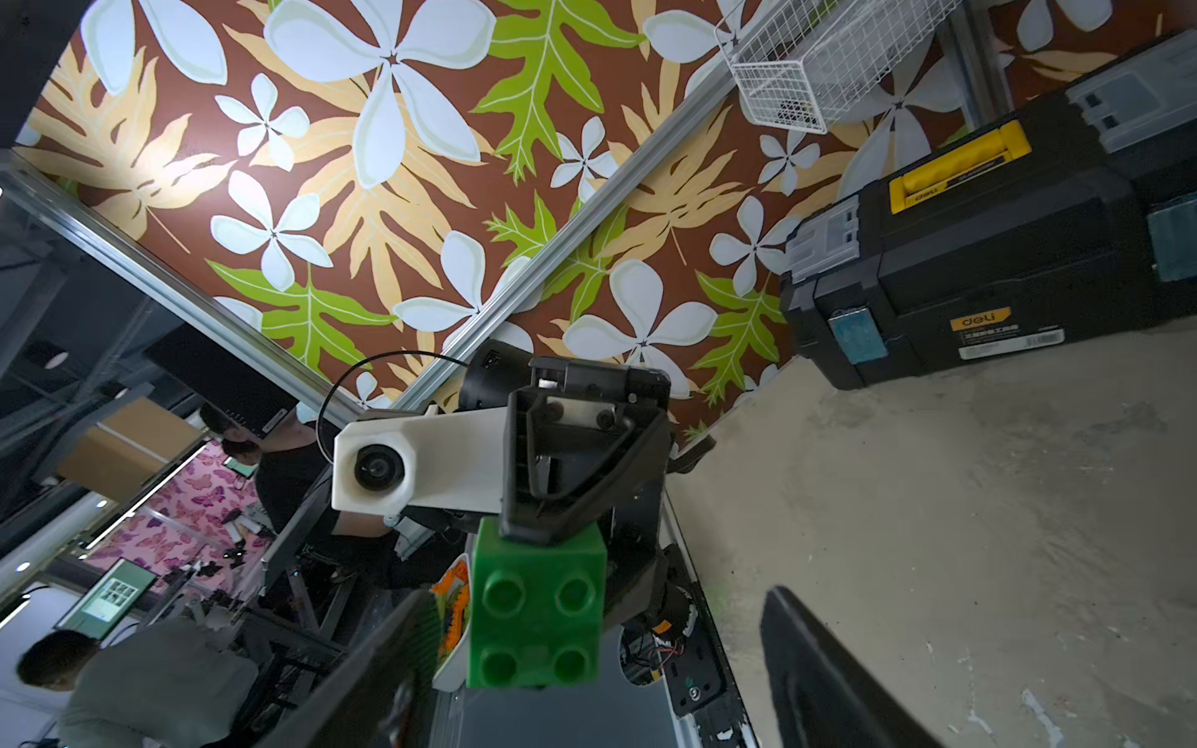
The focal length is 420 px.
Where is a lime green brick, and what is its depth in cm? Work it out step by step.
Location: (538, 588)
Opposite edges: (471, 601), (602, 608)
Span in pixels = sqrt((602 - 471)^2 + (608 - 601)^2) = 131 px
Actual span ≈ 3.0 cm
Depth = focal length * actual span / span in pixels = 420 * 3.0 / 131 = 9.6 cm
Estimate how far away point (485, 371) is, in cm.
26.2
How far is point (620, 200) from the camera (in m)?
0.586
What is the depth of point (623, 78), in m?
0.541
